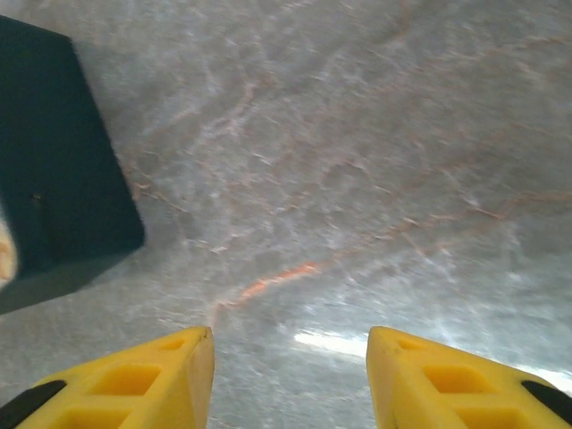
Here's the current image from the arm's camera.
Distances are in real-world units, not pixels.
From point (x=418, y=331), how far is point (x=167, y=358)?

about 11.5 centimetres

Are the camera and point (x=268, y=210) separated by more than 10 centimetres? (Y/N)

Y

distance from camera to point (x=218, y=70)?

about 18.8 centimetres

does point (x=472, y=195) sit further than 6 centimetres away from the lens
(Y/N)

Y

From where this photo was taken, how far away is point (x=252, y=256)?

about 19.0 centimetres

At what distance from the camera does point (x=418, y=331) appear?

about 15.1 centimetres

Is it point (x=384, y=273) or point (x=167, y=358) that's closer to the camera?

point (x=167, y=358)

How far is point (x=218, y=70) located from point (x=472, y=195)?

about 14.0 centimetres

